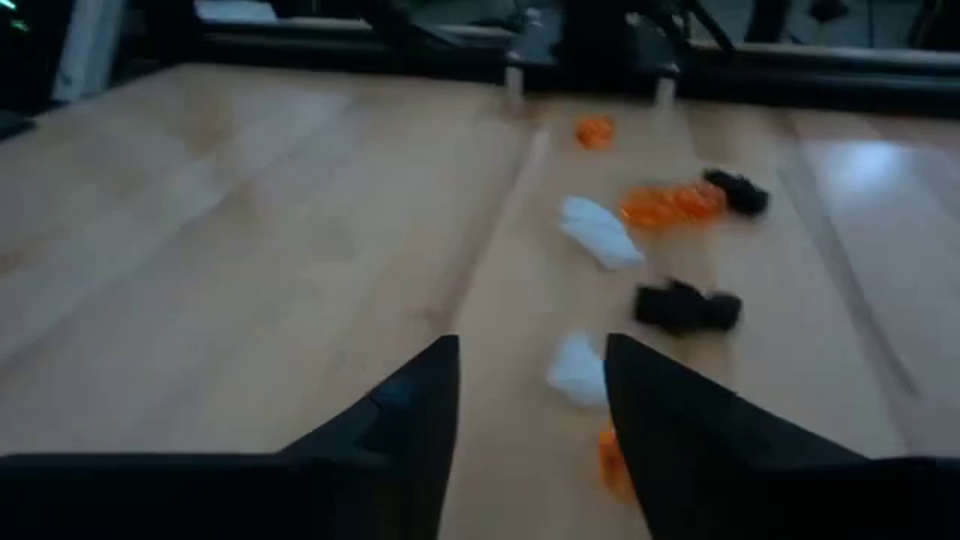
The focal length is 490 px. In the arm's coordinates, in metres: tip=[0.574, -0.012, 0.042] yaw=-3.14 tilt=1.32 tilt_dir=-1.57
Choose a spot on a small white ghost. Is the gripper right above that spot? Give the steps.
Small white ghost: pixel (591, 225)
Going straight down, the gripper lands at: (518, 461)
Offset right in the picture ~ 0.037 m
Offset up in the picture ~ 0.110 m
Picture right, in the arm's axes = (cos(yaw), sin(yaw)) = (cos(-3.14), sin(-3.14)) = (-1.000, -0.002)
Picture up, in the arm's axes = (-sin(yaw), cos(yaw)) = (0.002, -1.000)
Move = offset right * picture right + offset up * picture up = 0.037 * (-1.000, -0.002) + 0.110 * (0.002, -1.000) = (-0.037, -0.110) m
Goal = tip + move = (0.574, -0.012) + (-0.037, -0.110) = (0.537, -0.122) m
Length of the move = sqrt((-0.037)**2 + (-0.110)**2) = 0.116 m
Lined up (within 0.02 m)? 0.116 >= 0.02, so no
